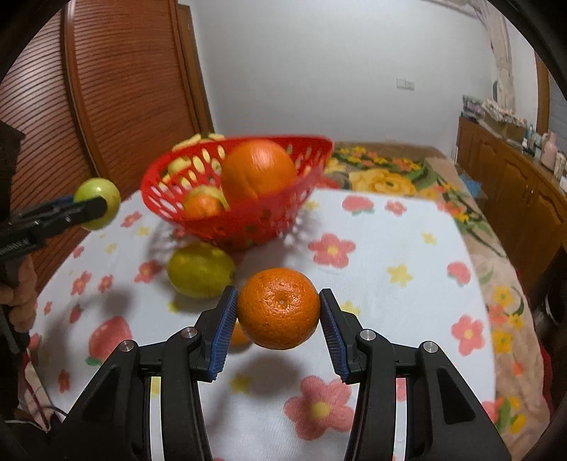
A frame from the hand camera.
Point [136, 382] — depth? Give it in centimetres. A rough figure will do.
5
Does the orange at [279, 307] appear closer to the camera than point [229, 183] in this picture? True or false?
true
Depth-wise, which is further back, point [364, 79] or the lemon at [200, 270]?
point [364, 79]
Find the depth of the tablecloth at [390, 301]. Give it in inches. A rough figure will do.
7
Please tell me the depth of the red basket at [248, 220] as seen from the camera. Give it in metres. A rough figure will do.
0.18
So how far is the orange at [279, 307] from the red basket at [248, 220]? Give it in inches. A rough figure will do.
4
